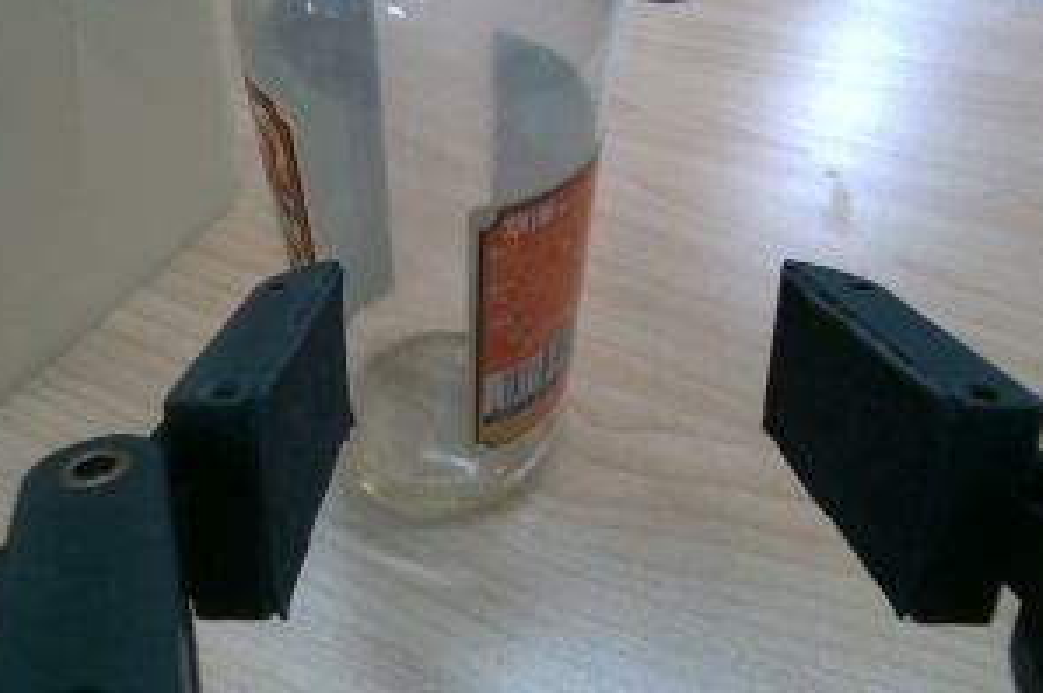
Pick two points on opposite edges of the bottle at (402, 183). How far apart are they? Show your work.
True size ≈ 5.3 cm
Opposite edges: (271, 183), (593, 183)
Size in the image = 593 - 271 = 322 px
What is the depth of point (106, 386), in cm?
20.8
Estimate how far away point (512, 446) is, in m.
0.17
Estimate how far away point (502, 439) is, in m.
0.16
